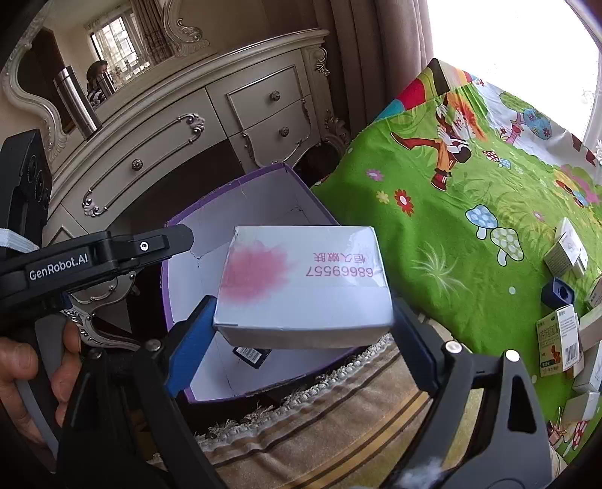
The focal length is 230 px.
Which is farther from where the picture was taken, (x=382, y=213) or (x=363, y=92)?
(x=363, y=92)

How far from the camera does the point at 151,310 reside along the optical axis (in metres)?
0.956

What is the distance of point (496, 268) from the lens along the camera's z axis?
19.5 cm

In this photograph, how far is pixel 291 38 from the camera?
0.409 metres

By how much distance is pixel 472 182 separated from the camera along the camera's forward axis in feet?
0.904

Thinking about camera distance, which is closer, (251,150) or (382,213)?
(382,213)

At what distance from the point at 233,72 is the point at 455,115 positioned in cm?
46.7

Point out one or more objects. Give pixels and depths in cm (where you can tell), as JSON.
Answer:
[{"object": "black carton", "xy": [251, 354]}, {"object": "green cartoon cloth", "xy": [452, 225], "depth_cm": 24.0}, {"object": "striped cushion", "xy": [339, 421], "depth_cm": 10.8}, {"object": "pink blot", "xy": [256, 272], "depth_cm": 11.3}, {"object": "storage box", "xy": [241, 184], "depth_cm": 37.5}]

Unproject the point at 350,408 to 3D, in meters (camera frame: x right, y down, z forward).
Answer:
(0.030, 0.114, 0.116)

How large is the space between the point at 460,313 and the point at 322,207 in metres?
0.208

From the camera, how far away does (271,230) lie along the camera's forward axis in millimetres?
131

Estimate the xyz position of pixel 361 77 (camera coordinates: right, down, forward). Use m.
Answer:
(0.158, -0.438, 0.528)

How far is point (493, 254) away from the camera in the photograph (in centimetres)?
20.5

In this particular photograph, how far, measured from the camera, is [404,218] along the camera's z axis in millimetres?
251

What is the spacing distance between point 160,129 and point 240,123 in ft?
0.639

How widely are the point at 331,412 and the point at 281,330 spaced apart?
0.083 meters

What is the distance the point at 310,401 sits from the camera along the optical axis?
0.135 m

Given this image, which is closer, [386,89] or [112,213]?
[112,213]
